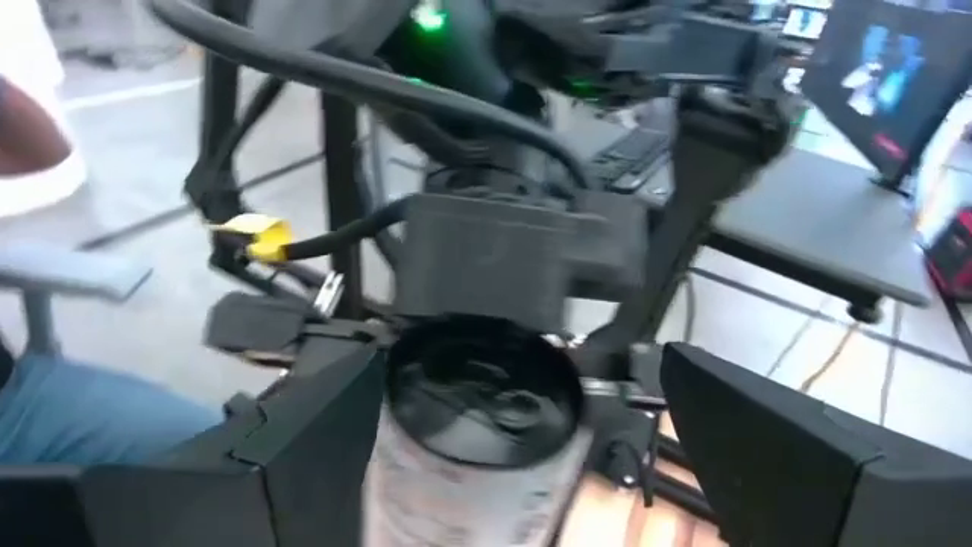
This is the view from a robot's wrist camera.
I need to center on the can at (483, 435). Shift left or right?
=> left
